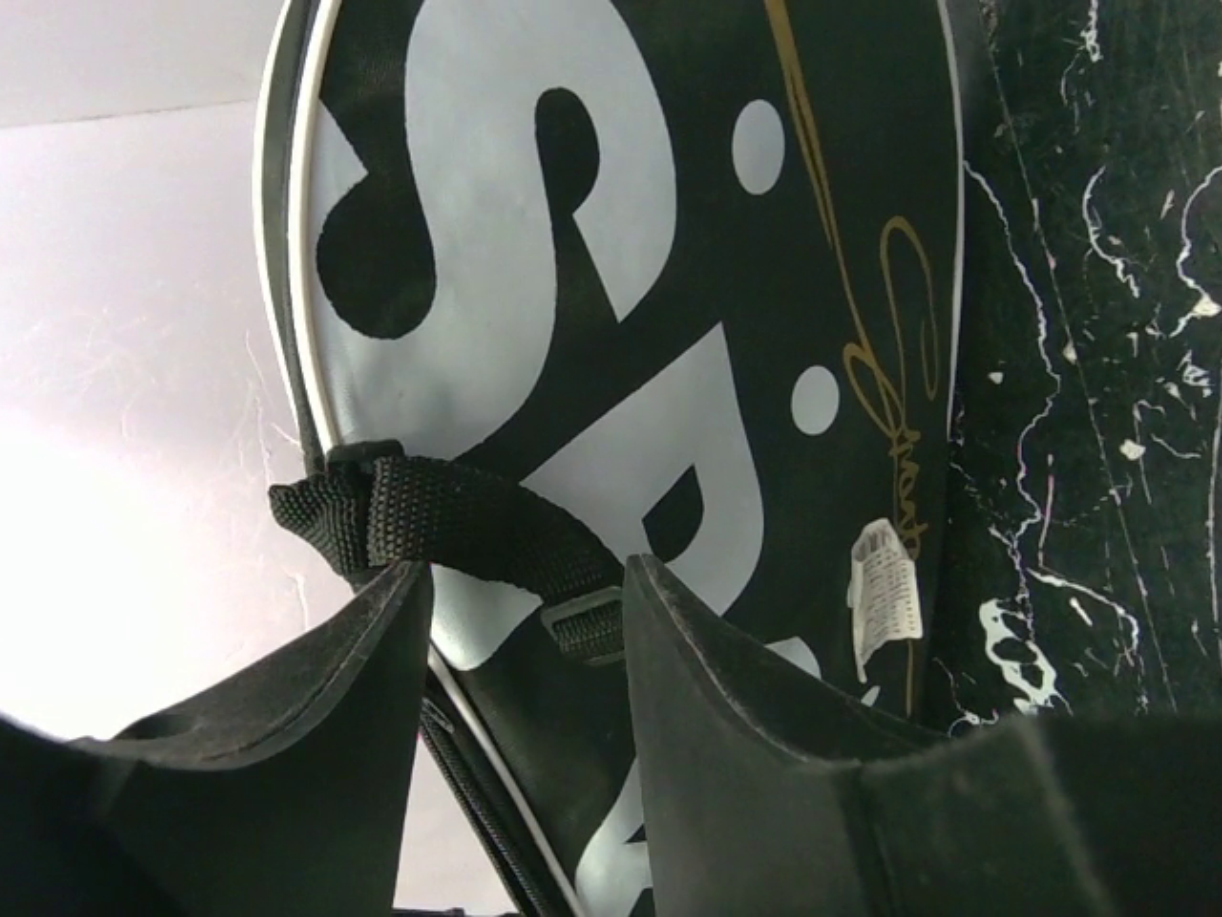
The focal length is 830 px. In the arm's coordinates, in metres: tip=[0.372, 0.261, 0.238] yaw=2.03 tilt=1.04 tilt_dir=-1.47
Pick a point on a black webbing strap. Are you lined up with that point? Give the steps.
Black webbing strap: at (390, 507)
Going straight down, the gripper lands at: (1147, 332)
Error right in the picture ≈ -0.018 m
Error up in the picture ≈ 0.010 m, ignoring height (the point only appears below the landing spot because of the viewpoint)
Picture right, in the arm's axes = (cos(yaw), sin(yaw)) = (cos(2.03), sin(2.03)) = (-0.443, 0.896)
Picture up, in the arm's axes = (-sin(yaw), cos(yaw)) = (-0.896, -0.443)
Move = error right * picture right + error up * picture up = -0.018 * (-0.443, 0.896) + 0.010 * (-0.896, -0.443) = (-0.001, -0.021) m
New position = tip + move = (0.372, 0.261) + (-0.001, -0.021) = (0.371, 0.240) m
Distance to move = sqrt((-0.001)^2 + (-0.021)^2) = 0.021 m
Lined up (within 0.02 m)? 0.021 >= 0.02, so no
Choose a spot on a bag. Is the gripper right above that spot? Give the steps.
Bag: at (610, 199)
Going straight down, the gripper lands at: (1147, 332)
Error right in the picture ≈ -0.045 m
Error up in the picture ≈ 0.051 m
Picture right, in the arm's axes = (cos(yaw), sin(yaw)) = (cos(2.03), sin(2.03)) = (-0.443, 0.896)
Picture up, in the arm's axes = (-sin(yaw), cos(yaw)) = (-0.896, -0.443)
Move = error right * picture right + error up * picture up = -0.045 * (-0.443, 0.896) + 0.051 * (-0.896, -0.443) = (-0.026, -0.063) m
New position = tip + move = (0.372, 0.261) + (-0.026, -0.063) = (0.346, 0.198) m
Distance to move = sqrt((-0.026)^2 + (-0.063)^2) = 0.068 m
Lined up (within 0.02 m)? 0.068 >= 0.02, so no
